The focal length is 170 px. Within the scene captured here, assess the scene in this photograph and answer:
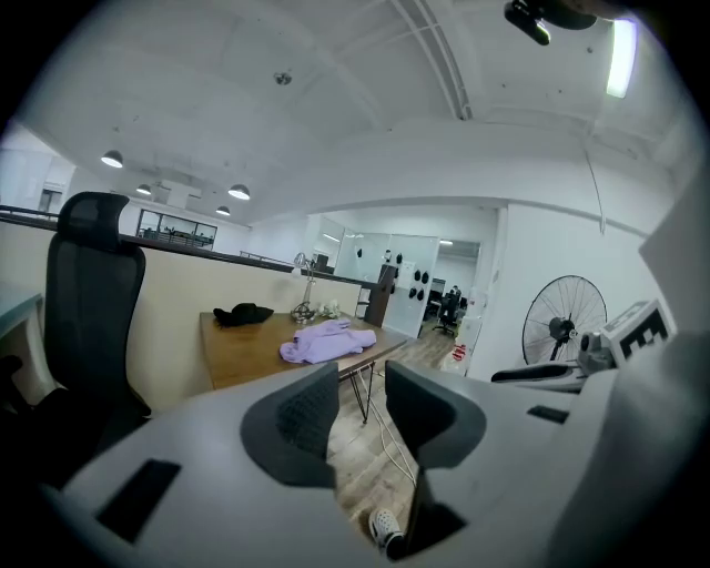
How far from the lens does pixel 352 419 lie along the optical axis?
1.07 m

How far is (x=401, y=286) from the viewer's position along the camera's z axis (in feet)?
13.01

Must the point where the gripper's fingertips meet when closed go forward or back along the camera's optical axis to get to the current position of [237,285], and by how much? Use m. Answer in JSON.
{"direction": "forward", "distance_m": 0.629}

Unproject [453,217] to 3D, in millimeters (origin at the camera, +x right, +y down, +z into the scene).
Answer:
(2105, -1421, 3282)

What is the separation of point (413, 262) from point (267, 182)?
4.25 meters

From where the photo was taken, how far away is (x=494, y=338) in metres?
1.24

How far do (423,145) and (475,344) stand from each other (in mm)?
2955

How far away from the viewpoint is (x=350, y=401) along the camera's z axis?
4.199 feet

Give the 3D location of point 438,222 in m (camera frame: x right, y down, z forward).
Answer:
(1.841, -1.363, 3.484)

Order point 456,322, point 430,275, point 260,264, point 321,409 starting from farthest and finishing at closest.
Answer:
point 456,322 → point 430,275 → point 260,264 → point 321,409

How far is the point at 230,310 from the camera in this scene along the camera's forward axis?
72.0 cm

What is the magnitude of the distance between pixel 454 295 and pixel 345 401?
4122 mm

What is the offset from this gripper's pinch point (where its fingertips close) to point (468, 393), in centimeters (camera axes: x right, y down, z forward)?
(3.5, -1.0, -5.9)

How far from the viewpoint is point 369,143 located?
7.673ft

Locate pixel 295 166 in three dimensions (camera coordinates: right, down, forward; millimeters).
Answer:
(-1437, -2662, 3286)

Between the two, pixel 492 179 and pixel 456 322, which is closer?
pixel 492 179

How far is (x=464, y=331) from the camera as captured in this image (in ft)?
7.70

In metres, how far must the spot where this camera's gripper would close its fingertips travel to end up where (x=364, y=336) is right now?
0.74

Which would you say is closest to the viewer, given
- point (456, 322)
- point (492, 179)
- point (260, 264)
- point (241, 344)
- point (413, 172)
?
point (241, 344)

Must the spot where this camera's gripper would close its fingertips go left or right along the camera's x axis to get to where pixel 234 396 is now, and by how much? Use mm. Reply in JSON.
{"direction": "left", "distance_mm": 64}

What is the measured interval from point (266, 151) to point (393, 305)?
14.663 ft

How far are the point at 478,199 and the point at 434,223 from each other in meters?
2.24

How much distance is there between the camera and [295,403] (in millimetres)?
65

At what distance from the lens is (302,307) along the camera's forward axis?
93.9cm

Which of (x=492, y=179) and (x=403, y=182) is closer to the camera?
(x=492, y=179)

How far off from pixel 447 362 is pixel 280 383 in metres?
2.00

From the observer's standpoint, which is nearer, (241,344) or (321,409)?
(321,409)
